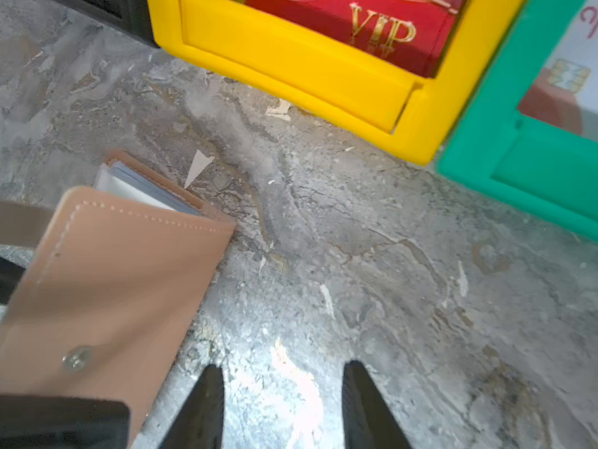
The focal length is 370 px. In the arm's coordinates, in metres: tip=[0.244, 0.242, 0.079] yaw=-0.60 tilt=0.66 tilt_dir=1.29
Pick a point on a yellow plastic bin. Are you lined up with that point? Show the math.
Yellow plastic bin: pixel (291, 76)
Going straight down, the gripper lands at: (324, 325)
Error right in the image ≈ -0.006 m
Error up in the image ≈ 0.090 m
Image right, in the arm's axes = (cos(yaw), sin(yaw)) = (cos(-0.60), sin(-0.60)) = (0.825, -0.565)
Image up, in the arm's axes = (-sin(yaw), cos(yaw)) = (0.565, 0.825)
Move = error right × image right + error up × image up = -0.006 × (0.825, -0.565) + 0.090 × (0.565, 0.825) = (0.046, 0.078) m
Target = tip + move = (0.244, 0.242) + (0.046, 0.078) = (0.290, 0.320) m
Distance to move = √(0.046² + 0.078²) = 0.091 m
Lined up (within 0.02 m)? 0.091 ≥ 0.02, so no
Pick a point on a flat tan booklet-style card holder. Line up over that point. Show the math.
Flat tan booklet-style card holder: pixel (119, 272)
Going straight down, the gripper lands at: (324, 325)
Error right in the image ≈ -0.057 m
Error up in the image ≈ 0.024 m
Image right, in the arm's axes = (cos(yaw), sin(yaw)) = (cos(-0.60), sin(-0.60)) = (0.825, -0.565)
Image up, in the arm's axes = (-sin(yaw), cos(yaw)) = (0.565, 0.825)
Move = error right × image right + error up × image up = -0.057 × (0.825, -0.565) + 0.024 × (0.565, 0.825) = (-0.033, 0.052) m
Target = tip + move = (0.244, 0.242) + (-0.033, 0.052) = (0.211, 0.294) m
Distance to move = √((-0.033)² + 0.052²) = 0.062 m
Lined up before the move (within 0.02 m)? 0.062 ≥ 0.02, so no
